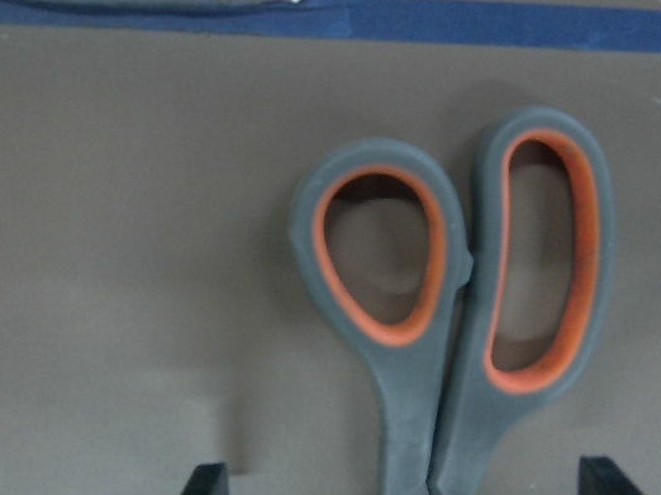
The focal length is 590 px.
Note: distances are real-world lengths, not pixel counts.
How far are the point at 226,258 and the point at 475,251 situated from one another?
0.061m

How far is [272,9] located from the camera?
135mm

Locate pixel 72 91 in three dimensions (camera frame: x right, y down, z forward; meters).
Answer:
(-0.057, -0.035, 0.134)

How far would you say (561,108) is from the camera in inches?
5.64

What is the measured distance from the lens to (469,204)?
145mm

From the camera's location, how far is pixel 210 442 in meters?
0.150

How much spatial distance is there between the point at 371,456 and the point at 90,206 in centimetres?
9.4

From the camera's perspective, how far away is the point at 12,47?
13.2 cm

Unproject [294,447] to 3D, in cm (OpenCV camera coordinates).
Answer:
(-0.9, 5.2, 15.2)

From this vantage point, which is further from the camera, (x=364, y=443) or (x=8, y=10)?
(x=364, y=443)

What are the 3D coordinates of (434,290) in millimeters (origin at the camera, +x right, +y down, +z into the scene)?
(25, 10, 142)

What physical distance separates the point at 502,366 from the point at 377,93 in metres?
0.077

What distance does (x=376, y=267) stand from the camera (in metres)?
0.146

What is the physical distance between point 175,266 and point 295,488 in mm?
66

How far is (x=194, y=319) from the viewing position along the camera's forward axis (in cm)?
14.5

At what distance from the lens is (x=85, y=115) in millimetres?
135

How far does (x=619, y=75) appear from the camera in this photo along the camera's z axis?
0.469 feet

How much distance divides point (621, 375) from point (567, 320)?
0.025 metres

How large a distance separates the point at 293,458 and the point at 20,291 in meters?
0.078
